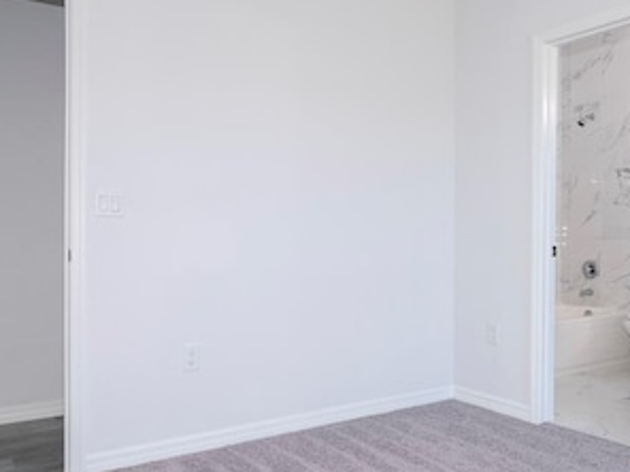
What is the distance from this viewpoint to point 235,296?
10.5 ft

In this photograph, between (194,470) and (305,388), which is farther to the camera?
(305,388)

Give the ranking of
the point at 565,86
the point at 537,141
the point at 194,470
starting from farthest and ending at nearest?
the point at 565,86 > the point at 537,141 > the point at 194,470

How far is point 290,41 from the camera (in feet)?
11.0

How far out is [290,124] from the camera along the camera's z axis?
3342mm

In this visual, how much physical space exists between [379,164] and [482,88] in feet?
2.53

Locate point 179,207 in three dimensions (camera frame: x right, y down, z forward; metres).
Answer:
(-0.60, -0.13, 3.04)

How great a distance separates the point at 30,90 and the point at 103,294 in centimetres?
168

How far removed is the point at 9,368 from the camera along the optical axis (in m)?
3.87

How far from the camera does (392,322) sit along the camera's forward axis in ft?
12.1

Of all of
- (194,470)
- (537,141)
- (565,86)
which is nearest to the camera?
(194,470)

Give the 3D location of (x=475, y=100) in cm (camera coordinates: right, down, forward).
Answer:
(97, -81, 375)

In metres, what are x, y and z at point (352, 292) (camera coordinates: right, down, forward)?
(0.22, 0.31, 3.56)

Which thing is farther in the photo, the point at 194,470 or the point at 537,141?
the point at 537,141

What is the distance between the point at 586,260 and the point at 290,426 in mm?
3242

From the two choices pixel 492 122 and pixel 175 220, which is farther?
pixel 492 122

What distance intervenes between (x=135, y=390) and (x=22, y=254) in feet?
4.71

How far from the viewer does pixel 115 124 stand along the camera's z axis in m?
2.89

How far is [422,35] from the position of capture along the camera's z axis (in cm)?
382

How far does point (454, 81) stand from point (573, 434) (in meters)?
2.17

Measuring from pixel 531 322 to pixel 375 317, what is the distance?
863 millimetres

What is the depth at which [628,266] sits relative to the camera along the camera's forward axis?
16.4ft

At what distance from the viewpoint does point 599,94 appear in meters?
5.26
